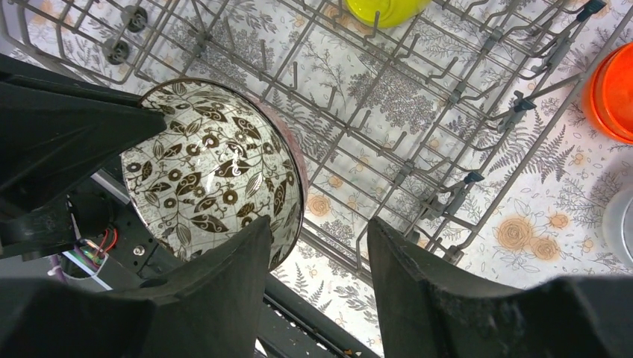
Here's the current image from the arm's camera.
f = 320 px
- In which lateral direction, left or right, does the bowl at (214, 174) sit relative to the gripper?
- Left
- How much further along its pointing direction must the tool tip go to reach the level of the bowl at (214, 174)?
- Around 2.6 inches
